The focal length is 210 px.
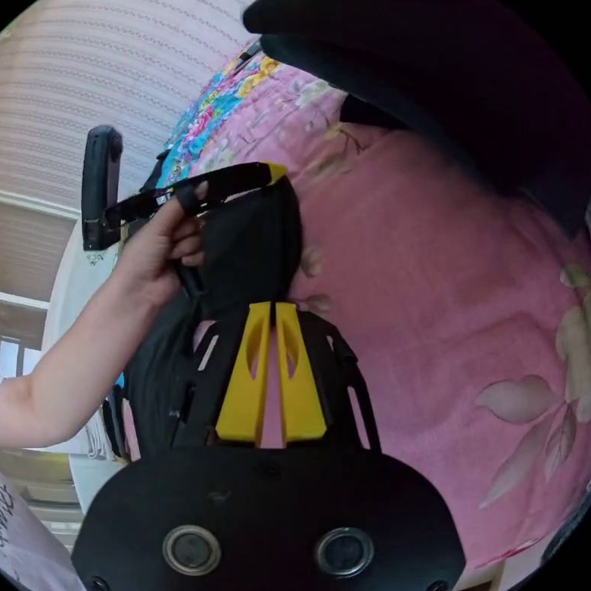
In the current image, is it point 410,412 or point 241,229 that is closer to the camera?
point 410,412

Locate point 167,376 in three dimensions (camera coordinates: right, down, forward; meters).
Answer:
(-0.256, 0.164, 0.361)

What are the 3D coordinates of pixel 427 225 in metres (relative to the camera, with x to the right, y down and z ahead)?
(0.092, -0.048, 0.129)

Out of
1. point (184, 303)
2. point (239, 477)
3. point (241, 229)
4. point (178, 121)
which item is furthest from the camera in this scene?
point (178, 121)

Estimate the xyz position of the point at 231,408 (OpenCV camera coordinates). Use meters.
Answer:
(-0.020, 0.037, 0.061)

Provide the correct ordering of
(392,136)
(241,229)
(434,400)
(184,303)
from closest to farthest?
(434,400)
(392,136)
(241,229)
(184,303)

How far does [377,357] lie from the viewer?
13.7 centimetres

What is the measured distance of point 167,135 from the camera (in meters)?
1.141

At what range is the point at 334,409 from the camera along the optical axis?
0.064m

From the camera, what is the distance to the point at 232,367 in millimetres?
77

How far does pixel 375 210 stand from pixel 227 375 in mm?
155

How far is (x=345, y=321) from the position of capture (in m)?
0.157

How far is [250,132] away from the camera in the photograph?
31.1 cm

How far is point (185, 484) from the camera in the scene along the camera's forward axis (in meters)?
0.034

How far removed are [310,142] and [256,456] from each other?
0.281m

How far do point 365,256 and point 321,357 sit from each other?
0.100 metres

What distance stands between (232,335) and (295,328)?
29mm

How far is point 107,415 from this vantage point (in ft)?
2.100

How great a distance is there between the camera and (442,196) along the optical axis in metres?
0.123

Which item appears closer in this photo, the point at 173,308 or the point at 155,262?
the point at 155,262

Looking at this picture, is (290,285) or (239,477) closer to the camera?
(239,477)

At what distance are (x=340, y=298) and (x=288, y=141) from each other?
0.222 m

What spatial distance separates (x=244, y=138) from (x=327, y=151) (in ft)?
0.730
